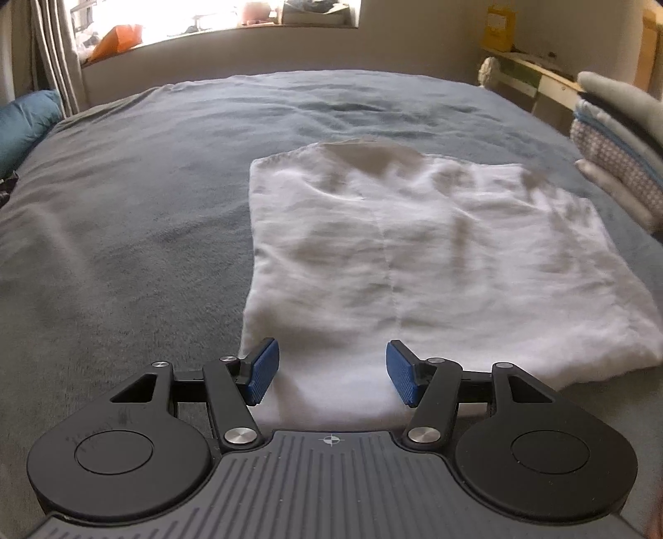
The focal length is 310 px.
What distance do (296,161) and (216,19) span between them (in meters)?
2.001

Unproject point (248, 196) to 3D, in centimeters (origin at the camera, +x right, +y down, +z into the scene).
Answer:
(-8.1, -7.2, 28.0)

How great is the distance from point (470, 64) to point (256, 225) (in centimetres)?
184.3

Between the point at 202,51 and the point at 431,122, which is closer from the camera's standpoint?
the point at 431,122

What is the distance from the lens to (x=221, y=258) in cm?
22.4

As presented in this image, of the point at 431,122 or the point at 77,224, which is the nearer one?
the point at 77,224

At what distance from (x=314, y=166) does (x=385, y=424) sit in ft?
0.750

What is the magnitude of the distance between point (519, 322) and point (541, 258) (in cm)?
8.4

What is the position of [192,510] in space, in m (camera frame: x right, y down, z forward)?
(-0.024, 0.041, 0.038)

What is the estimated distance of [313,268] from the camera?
20.3 centimetres

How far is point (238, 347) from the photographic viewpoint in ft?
0.582

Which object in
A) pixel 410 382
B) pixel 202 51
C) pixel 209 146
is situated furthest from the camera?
pixel 202 51

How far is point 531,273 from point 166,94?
0.817 metres

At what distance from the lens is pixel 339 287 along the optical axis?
0.195m

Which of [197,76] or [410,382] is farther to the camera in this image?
[197,76]

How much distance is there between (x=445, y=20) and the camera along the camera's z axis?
1176 millimetres

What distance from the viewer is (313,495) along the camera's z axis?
0.044 m

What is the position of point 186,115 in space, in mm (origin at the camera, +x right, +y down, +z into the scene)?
(-262, -280, 456)

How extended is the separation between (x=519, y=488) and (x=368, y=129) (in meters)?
0.460

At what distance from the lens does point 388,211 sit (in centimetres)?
24.7

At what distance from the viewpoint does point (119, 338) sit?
169 millimetres

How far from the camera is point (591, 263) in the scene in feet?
0.765

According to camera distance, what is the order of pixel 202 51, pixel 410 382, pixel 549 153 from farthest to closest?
1. pixel 202 51
2. pixel 549 153
3. pixel 410 382
